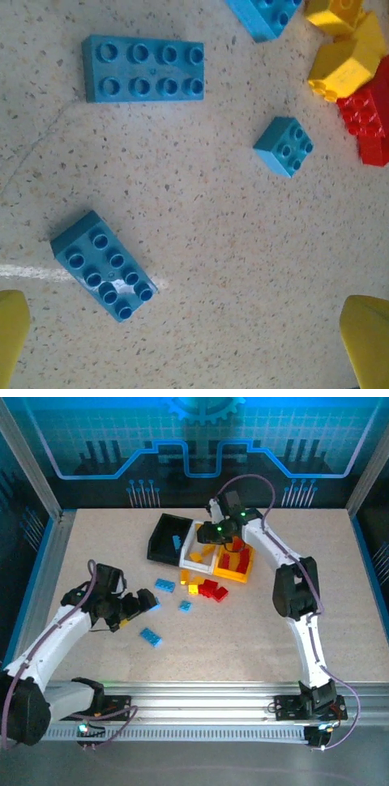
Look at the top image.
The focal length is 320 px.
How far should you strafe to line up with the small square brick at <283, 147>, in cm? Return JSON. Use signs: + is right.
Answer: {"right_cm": 6.9}
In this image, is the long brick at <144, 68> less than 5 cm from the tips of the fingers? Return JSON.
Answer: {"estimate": false}
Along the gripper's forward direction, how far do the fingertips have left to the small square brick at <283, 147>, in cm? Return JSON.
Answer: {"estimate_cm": 14.2}
